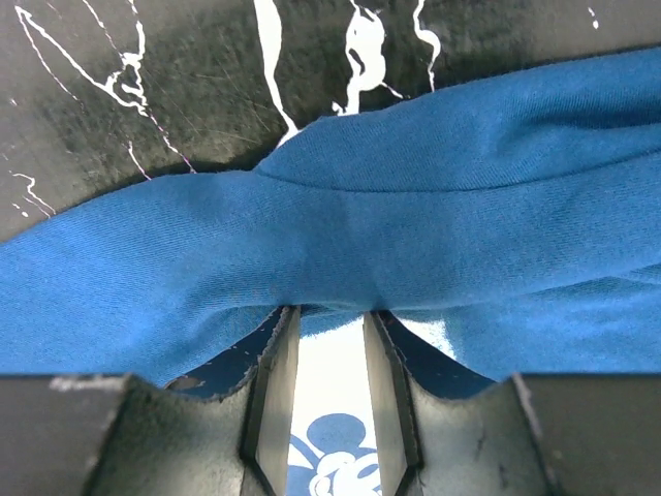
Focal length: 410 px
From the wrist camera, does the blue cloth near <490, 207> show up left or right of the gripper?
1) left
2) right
2
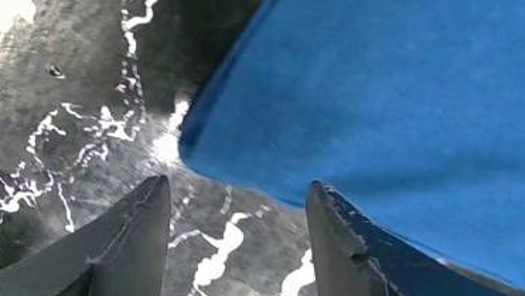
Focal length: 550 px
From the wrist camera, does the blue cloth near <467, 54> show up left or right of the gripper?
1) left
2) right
2
